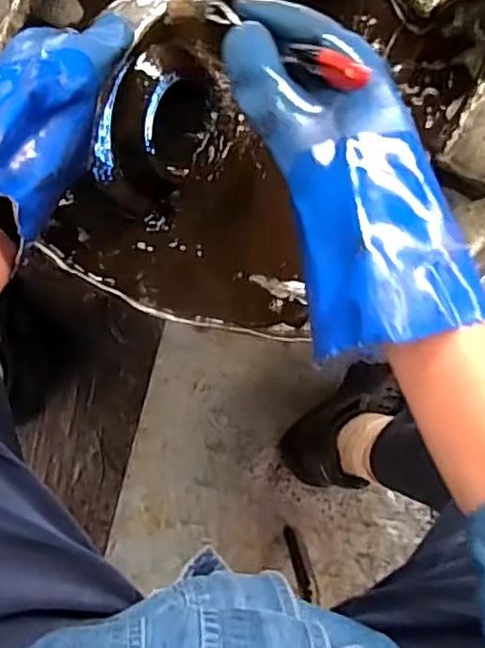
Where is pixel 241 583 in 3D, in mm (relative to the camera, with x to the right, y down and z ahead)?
(-3, 151, 401)

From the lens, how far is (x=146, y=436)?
2.841ft

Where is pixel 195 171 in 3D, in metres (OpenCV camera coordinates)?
(-0.040, -0.127, 0.515)

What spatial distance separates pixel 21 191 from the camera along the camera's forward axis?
33.0 cm

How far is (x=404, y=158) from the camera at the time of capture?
349mm

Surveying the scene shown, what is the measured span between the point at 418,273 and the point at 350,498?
2.170 feet

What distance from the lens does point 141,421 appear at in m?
0.86

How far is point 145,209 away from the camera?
51.7 cm

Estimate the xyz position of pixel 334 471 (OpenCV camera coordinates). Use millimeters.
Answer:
(107, 172, 815)

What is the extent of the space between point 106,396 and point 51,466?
0.388 feet

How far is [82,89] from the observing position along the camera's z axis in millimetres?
366

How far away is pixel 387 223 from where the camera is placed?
1.109 ft

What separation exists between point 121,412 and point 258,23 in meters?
0.59

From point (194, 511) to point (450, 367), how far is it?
62.1cm

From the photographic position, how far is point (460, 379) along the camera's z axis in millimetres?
332

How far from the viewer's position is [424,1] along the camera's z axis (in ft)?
1.67

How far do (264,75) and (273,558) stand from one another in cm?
72.3
